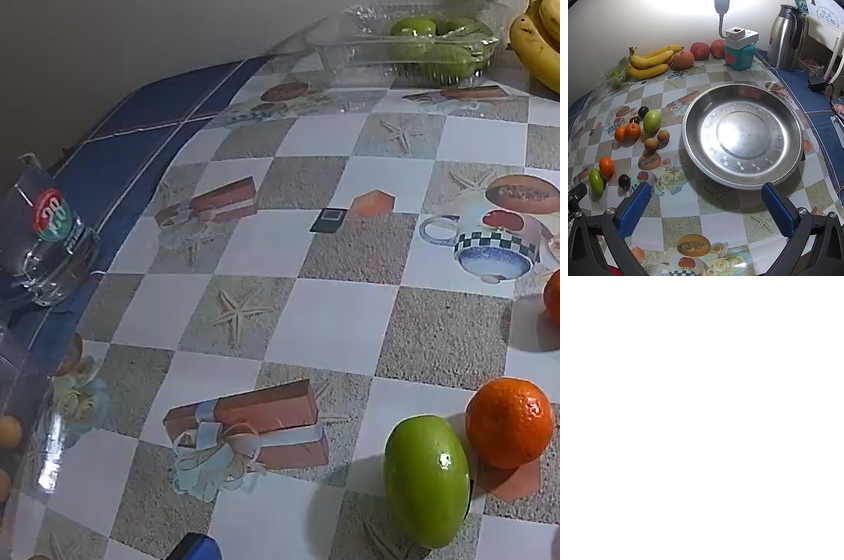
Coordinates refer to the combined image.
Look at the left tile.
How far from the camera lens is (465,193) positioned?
30.0 cm

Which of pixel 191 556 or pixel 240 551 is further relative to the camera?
pixel 240 551

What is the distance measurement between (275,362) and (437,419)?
0.106 meters

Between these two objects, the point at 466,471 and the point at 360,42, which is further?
the point at 360,42

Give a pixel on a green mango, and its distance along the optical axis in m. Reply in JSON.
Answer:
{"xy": [427, 479], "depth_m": 0.161}

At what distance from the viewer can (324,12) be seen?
0.521 m

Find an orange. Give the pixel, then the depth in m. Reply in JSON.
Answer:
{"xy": [509, 422], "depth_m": 0.163}

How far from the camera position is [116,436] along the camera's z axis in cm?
27.1

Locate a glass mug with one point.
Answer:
(38, 238)

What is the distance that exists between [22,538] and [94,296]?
192mm

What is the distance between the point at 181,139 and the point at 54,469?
346 mm

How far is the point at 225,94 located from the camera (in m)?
0.532

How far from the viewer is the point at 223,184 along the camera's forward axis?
0.392m

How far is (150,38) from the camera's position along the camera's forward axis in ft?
2.048

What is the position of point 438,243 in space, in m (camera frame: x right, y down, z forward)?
(0.095, -0.024, 0.277)

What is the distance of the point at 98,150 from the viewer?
1.881 ft

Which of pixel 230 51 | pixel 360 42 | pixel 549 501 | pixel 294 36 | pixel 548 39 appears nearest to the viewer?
pixel 549 501

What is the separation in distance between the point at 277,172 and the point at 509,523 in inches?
11.95

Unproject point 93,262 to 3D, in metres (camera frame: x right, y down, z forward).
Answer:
(-0.168, -0.024, 0.399)

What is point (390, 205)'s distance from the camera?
1.027 ft
